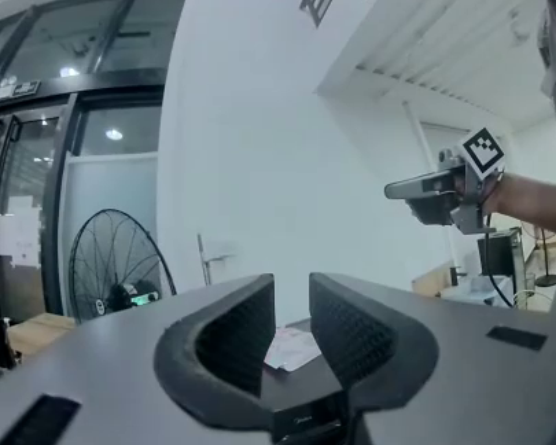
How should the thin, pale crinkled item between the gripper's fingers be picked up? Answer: Pinch it gently
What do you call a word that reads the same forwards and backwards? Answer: It is called a palindrome.
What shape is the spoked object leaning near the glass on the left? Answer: Round, like a wheel
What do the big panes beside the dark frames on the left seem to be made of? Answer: They seem to be made of glass.
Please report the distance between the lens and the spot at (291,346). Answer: Roughly 2 feet from the viewpoint.
